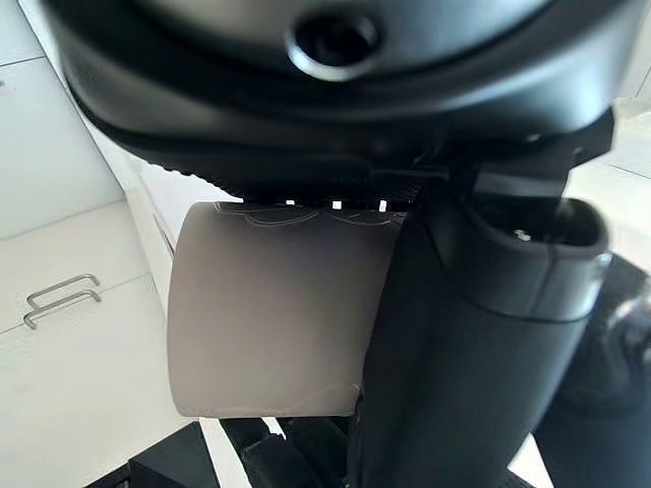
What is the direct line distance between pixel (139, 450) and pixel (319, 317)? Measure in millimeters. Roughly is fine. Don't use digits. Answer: four hundred ninety millimetres
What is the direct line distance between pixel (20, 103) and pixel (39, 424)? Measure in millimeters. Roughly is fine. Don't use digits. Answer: seven hundred twenty-nine millimetres
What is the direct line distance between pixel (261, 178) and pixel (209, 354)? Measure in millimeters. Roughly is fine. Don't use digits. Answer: fifty-one millimetres
